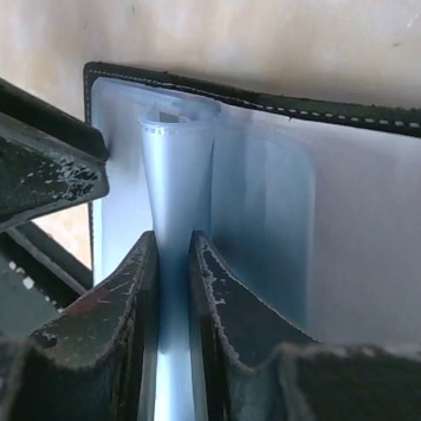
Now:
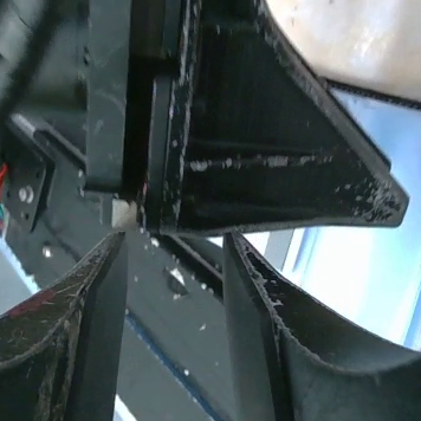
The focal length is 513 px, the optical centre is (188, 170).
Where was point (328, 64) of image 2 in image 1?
[186, 64]
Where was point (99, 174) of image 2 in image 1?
moved
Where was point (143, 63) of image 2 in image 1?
moved
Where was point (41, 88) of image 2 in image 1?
moved
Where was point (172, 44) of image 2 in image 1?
moved
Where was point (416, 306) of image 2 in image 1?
hidden
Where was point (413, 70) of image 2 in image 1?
[293, 56]
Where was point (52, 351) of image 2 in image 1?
on the gripper
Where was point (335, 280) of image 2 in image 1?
hidden
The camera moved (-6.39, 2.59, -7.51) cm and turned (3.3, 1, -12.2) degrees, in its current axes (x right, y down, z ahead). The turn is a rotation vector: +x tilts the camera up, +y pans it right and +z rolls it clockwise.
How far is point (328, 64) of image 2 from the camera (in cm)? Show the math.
Same point in image 1: (186, 64)
Lens distortion: small
Without the rotation = (186, 64) rotated by (-3.3, -1, 12.2) degrees = (196, 95)
Disparity in x = 196 - 328 = -132 px
Pixels from centre = 196 - 188 = 8 px
Depth = (focal length × move right - pixels from centre × move ahead) / disparity = (513 × (-6.39) - 8 × (-7.51)) / (-132) = (-3278.07 - (-60.08)) / (-132) = -3217.99 / (-132) = 24.4 cm
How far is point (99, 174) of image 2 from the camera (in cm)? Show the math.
Same point in image 1: it moved, so can't triangulate
Depth by eye ≈ 14.0 cm
